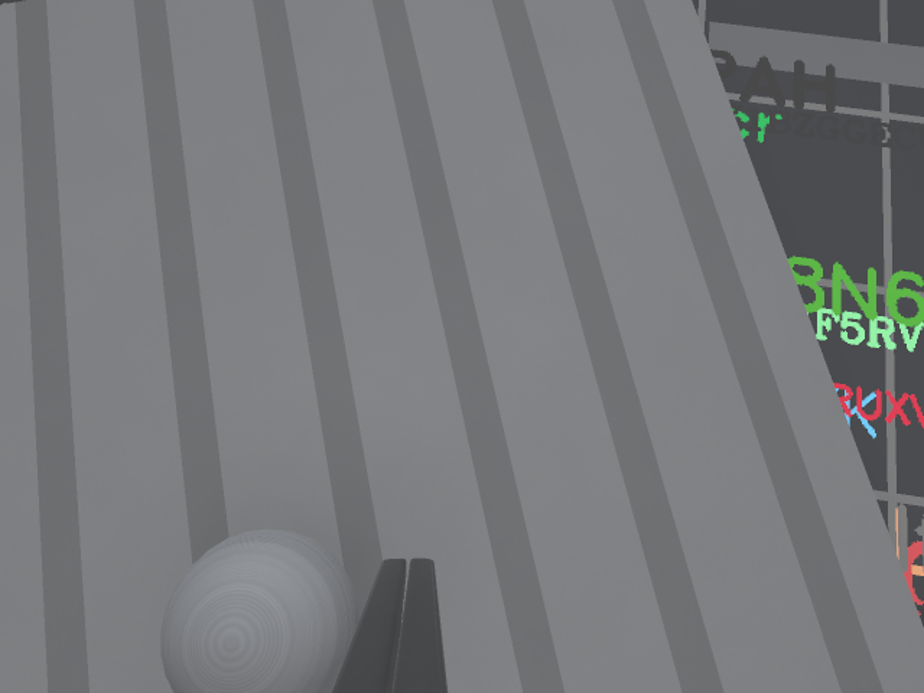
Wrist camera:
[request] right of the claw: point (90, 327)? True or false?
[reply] False.
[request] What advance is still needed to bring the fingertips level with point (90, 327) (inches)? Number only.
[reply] 2.5
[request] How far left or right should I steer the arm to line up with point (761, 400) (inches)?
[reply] 3.5 right
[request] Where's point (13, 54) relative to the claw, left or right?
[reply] left
